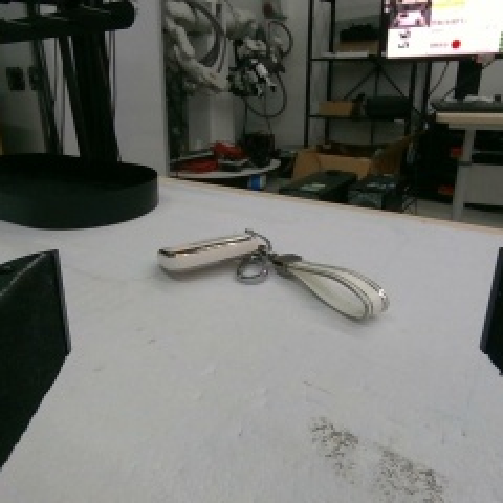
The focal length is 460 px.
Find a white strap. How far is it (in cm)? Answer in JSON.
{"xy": [369, 302], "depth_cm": 24.6}
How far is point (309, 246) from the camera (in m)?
0.361
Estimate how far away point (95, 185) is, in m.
0.556
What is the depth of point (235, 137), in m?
3.519
